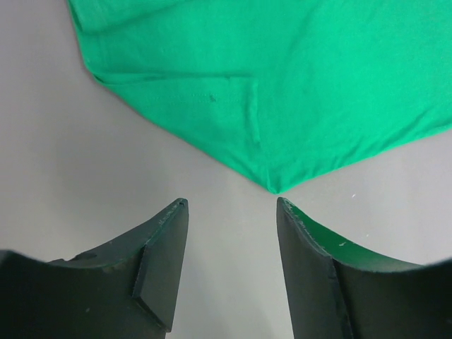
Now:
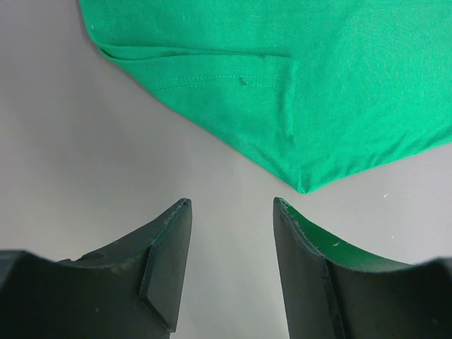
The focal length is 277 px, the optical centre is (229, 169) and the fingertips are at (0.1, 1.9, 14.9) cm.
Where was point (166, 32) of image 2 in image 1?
[147, 61]
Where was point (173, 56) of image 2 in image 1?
[153, 80]
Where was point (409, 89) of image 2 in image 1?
[358, 99]
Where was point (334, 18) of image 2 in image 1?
[286, 44]
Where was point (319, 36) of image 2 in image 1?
[275, 59]
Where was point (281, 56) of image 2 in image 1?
[243, 76]
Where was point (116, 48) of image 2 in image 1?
[107, 75]
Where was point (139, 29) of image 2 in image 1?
[125, 60]
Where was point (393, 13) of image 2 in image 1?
[335, 39]
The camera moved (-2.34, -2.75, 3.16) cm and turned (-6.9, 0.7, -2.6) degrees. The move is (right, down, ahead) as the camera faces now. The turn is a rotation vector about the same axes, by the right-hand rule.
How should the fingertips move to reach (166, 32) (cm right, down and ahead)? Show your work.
In image 1: (147, 61)
Lens distortion: small
With the camera's turn undone = (147, 61) rotated by (6.9, -0.7, 2.6) degrees = (144, 16)
Shift in x = 144 - 166 = -22 px
Pixels from centre = 144 - 229 = -85 px
Depth = (focal length * move right - pixels from centre * move ahead) / shift = (277 * (-2.34) - (-85) * 3.16) / (-22) = (-648.18 - (-268.6)) / (-22) = -379.58 / (-22) = 17.3 cm
Right of the camera: about -4.0 cm
Down from the camera: about -8.8 cm
Offset = (right, down, depth) - fingertips = (-4.0, -8.8, 17.3) - (0.1, 1.9, 14.9) = (-4.1, -10.7, 2.4) cm
Between the fingers? no
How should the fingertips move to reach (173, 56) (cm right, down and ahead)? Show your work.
In image 1: (153, 80)
Lens distortion: small
With the camera's turn undone = (153, 80) rotated by (6.9, -0.7, 2.6) degrees = (151, 37)
Shift in x = 151 - 173 = -22 px
Pixels from centre = 151 - 229 = -78 px
Depth = (focal length * move right - pixels from centre * move ahead) / shift = (277 * (-2.34) - (-78) * 3.16) / (-22) = (-648.18 - (-246.48)) / (-22) = -401.7 / (-22) = 18.3 cm
Right of the camera = (x - centre x) * depth / focal length = (173 - 229) * 18.3 / 277 = -3.7 cm
Down from the camera = (y - centre y) * depth / focal length = (56 - 169) * 18.3 / 277 = -7.5 cm
Offset = (right, down, depth) - fingertips = (-3.7, -7.5, 18.3) - (0.1, 1.9, 14.9) = (-3.8, -9.4, 3.4) cm
Between the fingers? no
